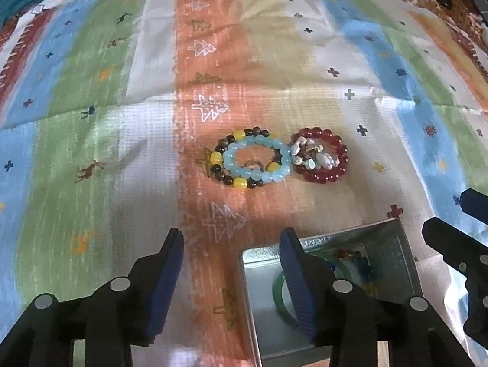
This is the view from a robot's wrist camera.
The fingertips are ten centimetres off the bed.
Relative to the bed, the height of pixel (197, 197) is zero centimetres.
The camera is twenty-four centimetres above the bed.
